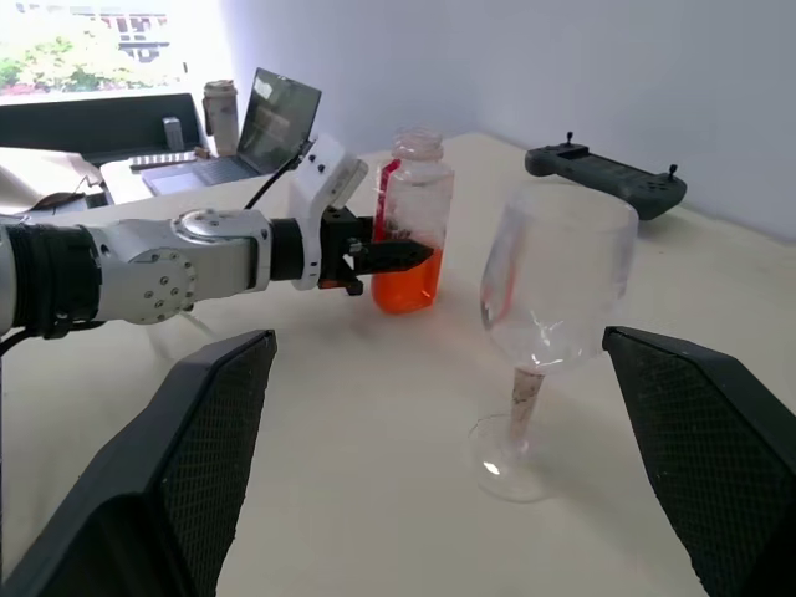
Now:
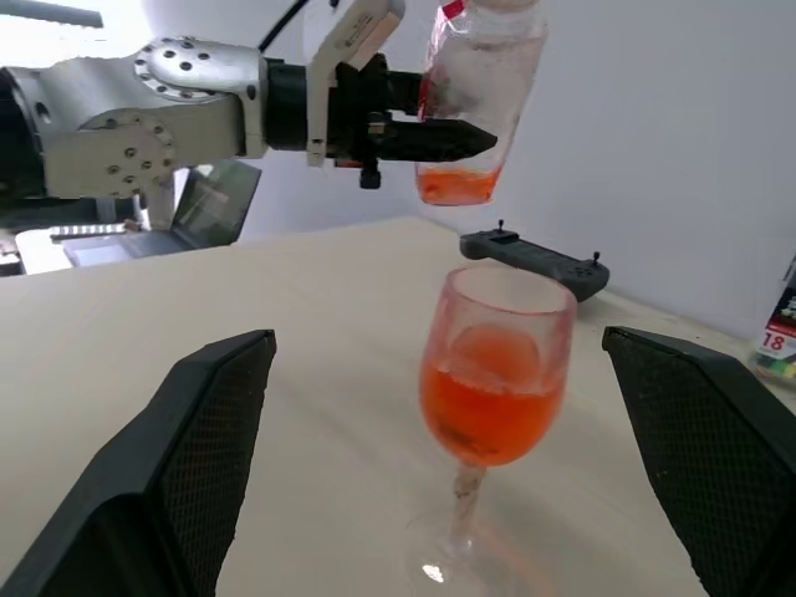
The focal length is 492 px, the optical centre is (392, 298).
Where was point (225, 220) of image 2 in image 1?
[287, 143]
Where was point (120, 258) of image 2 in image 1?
[193, 185]
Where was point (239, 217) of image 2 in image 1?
[301, 139]
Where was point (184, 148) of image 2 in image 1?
moved
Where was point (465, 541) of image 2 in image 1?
[522, 442]
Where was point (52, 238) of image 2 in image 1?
[132, 168]
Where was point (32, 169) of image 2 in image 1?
moved
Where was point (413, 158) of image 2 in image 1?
moved
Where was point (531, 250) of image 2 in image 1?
[601, 165]
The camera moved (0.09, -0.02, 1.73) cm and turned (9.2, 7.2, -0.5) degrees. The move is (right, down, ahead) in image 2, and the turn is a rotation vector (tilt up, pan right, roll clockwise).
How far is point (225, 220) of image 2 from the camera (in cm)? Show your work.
Same point in image 1: (287, 143)
Lens distortion: small
Without the rotation = (287, 143) rotated by (-9.2, -7.2, 0.5) degrees = (226, 221)
Shift in x = 226 − 225 = 1 px, too small to triangulate
Estimated depth ≈ 104.7 cm
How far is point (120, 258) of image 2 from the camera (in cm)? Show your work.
Same point in image 1: (193, 185)
Lens distortion: small
Without the rotation = (193, 185) rotated by (-9.2, -7.2, 0.5) degrees = (124, 260)
Shift in x = 124 − 120 = 4 px, too small to triangulate
Estimated depth ≈ 95.0 cm
